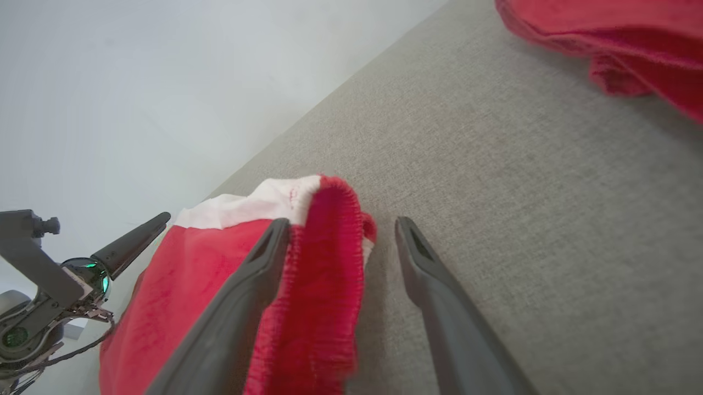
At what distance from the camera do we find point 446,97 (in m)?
0.157

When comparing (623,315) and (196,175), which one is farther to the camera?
(196,175)

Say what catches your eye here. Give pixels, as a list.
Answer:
- gathered red waistband [324, 264]

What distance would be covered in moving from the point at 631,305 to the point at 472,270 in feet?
0.146

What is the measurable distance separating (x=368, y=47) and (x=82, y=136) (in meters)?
0.550

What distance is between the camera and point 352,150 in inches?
7.24

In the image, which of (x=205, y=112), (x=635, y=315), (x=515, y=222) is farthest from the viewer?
(x=205, y=112)

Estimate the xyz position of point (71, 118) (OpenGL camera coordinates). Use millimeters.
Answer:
(-497, 139, -459)

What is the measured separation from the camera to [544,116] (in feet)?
0.375

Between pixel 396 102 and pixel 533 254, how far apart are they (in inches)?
5.20

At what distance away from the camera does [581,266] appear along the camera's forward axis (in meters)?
0.082

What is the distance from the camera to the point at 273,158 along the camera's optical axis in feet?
0.920

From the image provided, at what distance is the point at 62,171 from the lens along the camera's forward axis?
532 mm

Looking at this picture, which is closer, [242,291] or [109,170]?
[242,291]

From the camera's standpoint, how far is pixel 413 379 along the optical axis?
0.310 feet

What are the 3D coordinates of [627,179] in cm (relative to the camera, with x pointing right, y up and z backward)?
(9.2, 0.6, -8.5)

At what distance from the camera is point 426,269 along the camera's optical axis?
0.079 m

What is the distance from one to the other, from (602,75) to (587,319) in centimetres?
9.1
